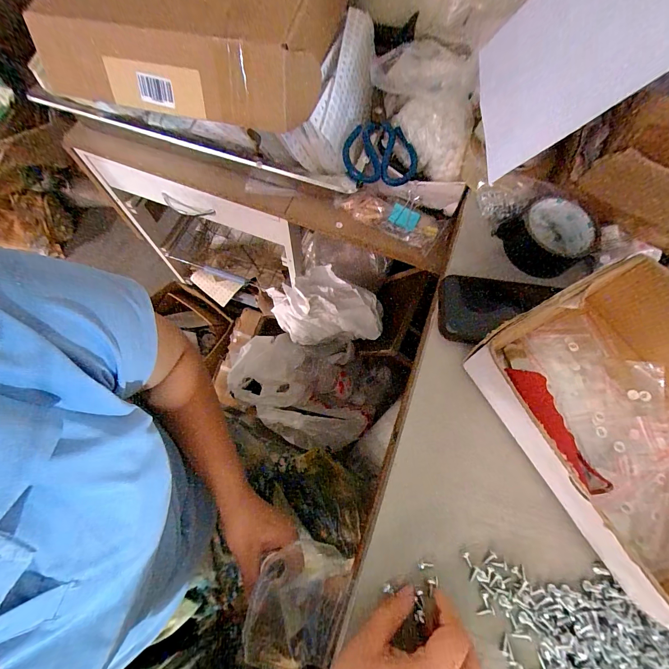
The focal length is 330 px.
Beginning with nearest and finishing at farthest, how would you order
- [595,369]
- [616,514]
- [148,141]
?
[616,514]
[595,369]
[148,141]

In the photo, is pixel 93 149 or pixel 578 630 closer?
pixel 578 630

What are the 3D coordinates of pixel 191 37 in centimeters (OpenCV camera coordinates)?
(-16.7, -34.8, 38.7)

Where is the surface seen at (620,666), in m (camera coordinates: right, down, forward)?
(0.224, 0.259, 0.259)

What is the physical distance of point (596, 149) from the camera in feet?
1.18

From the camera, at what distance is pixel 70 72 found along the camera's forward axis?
0.45m

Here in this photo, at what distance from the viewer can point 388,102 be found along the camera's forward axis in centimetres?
51.3

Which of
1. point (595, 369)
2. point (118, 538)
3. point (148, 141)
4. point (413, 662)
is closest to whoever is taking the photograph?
point (413, 662)

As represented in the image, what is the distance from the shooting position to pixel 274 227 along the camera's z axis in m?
0.58

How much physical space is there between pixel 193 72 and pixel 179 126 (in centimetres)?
13.2

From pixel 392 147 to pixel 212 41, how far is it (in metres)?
0.26

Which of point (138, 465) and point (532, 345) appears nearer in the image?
point (138, 465)

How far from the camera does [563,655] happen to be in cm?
27.1

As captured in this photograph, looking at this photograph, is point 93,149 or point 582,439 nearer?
point 582,439

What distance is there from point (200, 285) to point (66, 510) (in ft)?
2.83

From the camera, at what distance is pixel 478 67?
449mm

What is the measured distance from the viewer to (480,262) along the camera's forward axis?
442 mm

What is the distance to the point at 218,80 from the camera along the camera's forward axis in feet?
1.47

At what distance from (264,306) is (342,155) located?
2.016 ft

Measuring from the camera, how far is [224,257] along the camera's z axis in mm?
1051

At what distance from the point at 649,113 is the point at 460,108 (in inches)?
9.08

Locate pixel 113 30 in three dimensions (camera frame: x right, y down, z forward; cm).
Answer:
(-26.3, -36.1, 39.3)

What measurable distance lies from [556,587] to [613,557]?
55 millimetres
